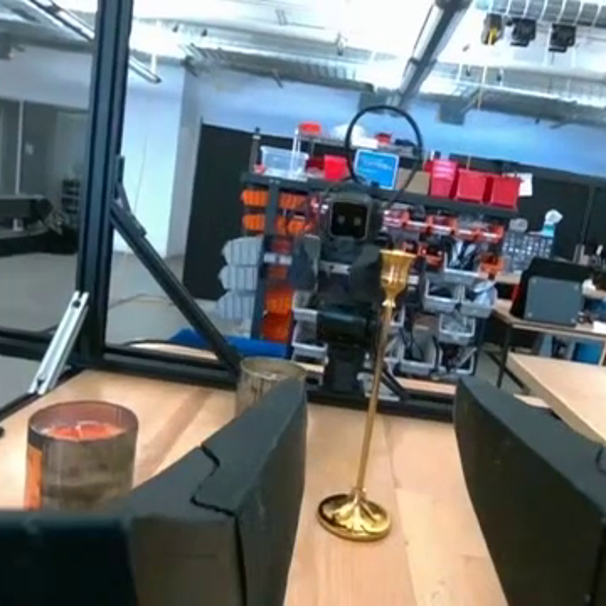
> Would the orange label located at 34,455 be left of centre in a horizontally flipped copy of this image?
No.
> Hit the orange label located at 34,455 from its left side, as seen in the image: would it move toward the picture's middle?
Yes.
